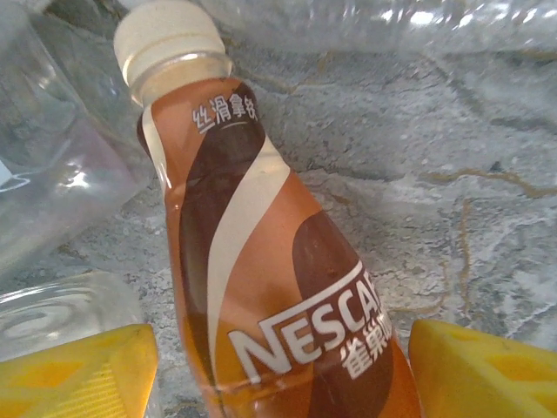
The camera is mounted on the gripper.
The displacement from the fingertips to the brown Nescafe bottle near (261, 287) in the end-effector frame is 0.5 centimetres left, 2.5 centimetres up and 1.0 centimetres back.
